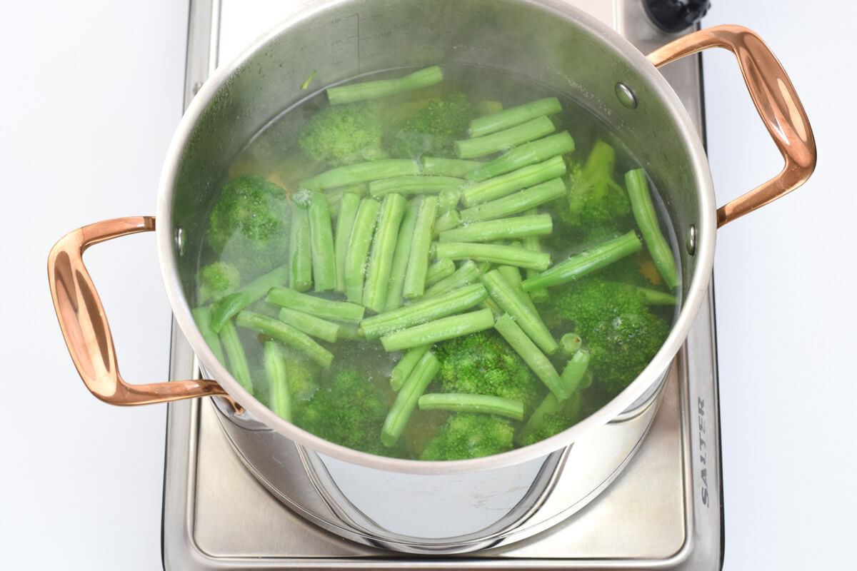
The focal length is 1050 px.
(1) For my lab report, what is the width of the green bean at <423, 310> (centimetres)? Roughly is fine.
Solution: Around 1cm
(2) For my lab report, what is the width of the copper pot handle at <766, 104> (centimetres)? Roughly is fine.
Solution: Around 7cm
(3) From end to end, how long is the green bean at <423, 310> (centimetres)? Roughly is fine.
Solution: Around 6cm
